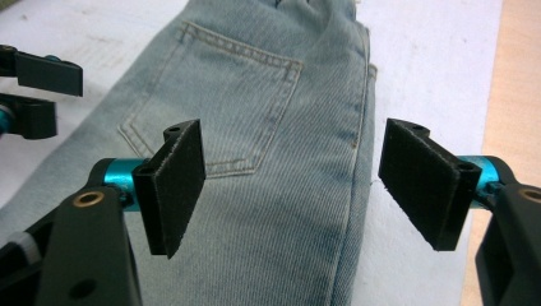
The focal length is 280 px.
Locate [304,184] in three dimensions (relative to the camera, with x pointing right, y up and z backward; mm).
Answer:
(20, -19, -165)

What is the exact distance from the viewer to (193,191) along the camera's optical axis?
97 mm

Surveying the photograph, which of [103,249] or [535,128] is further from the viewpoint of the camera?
[535,128]

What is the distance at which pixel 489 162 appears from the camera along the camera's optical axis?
82mm

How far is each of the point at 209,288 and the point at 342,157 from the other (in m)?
0.107

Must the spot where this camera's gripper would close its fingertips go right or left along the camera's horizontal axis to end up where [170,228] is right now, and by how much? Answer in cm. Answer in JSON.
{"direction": "left", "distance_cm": 3.8}

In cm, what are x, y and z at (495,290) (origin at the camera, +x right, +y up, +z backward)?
(5.1, -3.1, -6.2)

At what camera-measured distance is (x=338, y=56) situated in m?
0.206

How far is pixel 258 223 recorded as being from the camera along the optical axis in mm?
158

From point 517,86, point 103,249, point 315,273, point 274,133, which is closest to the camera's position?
point 103,249

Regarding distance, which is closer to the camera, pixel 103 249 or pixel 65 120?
pixel 103 249

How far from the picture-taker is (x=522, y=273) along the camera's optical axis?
0.053 metres

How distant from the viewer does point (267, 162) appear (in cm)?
17.5

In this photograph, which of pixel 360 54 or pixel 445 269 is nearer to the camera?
pixel 445 269

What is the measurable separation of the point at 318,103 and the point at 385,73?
0.266ft

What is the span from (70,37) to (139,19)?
2.97 inches

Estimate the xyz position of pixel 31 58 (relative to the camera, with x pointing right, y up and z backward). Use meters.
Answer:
(-0.168, 0.066, -0.193)

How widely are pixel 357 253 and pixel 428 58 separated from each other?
186 mm

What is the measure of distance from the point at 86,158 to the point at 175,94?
0.243ft

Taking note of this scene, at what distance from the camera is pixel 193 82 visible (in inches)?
8.31

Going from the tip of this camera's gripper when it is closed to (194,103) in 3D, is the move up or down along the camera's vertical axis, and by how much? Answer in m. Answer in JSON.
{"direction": "up", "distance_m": 0.042}

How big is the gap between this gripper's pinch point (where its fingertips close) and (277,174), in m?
0.058

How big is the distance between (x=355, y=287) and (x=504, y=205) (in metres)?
0.101

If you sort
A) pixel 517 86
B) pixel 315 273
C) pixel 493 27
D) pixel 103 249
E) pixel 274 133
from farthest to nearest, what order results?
pixel 493 27 > pixel 517 86 > pixel 274 133 > pixel 315 273 > pixel 103 249

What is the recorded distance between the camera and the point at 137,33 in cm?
29.3

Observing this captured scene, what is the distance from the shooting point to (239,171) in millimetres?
172

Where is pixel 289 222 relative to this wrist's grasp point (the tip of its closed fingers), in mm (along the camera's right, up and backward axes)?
(2, -33, -43)
